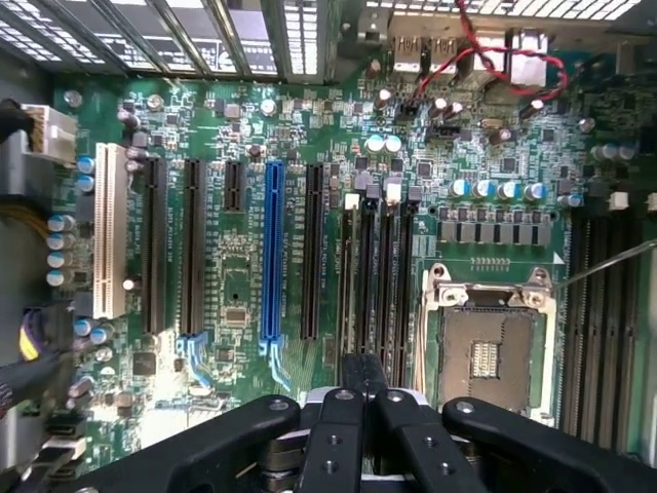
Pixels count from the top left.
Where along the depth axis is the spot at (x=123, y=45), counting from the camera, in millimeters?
roughly 176 millimeters
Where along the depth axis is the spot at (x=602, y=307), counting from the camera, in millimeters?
roughly 219 millimeters
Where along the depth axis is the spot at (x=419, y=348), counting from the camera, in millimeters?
roughly 215 millimeters
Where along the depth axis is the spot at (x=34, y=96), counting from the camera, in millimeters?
roughly 196 millimeters
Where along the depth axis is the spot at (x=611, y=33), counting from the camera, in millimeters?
roughly 185 millimeters
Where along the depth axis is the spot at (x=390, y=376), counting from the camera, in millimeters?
roughly 214 millimeters
